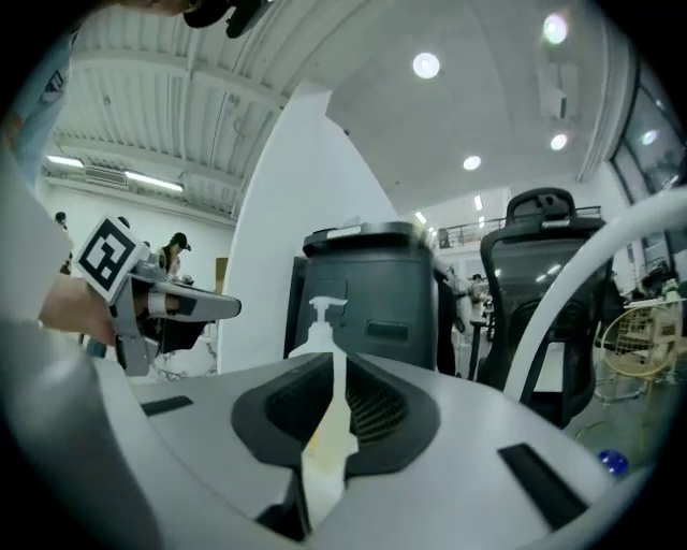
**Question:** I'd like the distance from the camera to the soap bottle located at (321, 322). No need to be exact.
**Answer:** 24cm

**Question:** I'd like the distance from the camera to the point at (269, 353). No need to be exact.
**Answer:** 56cm

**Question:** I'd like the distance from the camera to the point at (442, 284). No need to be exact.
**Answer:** 53cm

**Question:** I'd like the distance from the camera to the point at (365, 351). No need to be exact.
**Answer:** 46cm

